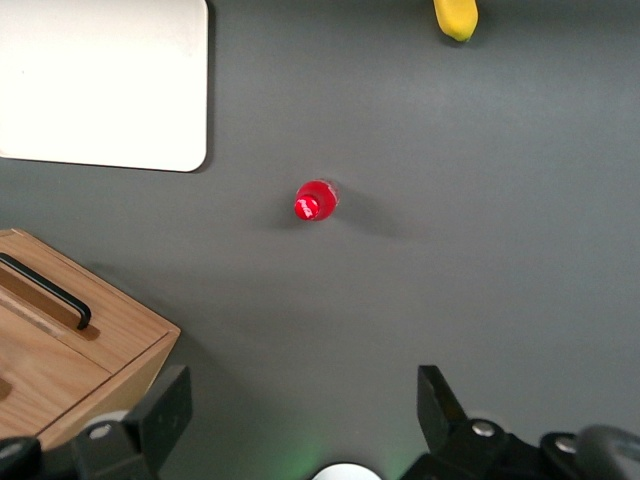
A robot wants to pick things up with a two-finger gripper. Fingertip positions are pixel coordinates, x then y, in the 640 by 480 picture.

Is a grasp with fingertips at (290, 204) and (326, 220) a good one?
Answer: Yes

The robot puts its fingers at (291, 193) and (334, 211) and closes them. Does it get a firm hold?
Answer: Yes

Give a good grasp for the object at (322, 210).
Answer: [[299, 185], [331, 219]]

